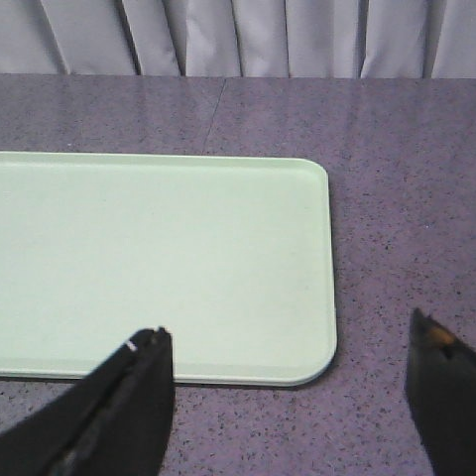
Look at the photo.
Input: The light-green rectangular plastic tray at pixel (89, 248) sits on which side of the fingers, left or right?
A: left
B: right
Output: A
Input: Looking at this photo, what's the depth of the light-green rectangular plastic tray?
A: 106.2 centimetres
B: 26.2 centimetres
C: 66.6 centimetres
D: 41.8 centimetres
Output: D
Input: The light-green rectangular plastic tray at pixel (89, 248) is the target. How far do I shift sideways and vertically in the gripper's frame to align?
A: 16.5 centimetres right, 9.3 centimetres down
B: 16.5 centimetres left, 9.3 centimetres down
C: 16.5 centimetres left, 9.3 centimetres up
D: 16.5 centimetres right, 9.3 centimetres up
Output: B
